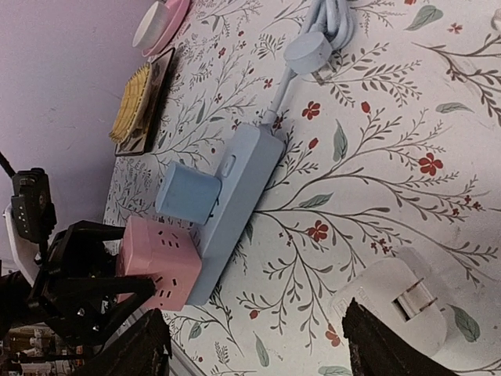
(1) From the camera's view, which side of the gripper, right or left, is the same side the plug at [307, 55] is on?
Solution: right
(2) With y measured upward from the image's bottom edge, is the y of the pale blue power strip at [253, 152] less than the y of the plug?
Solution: yes
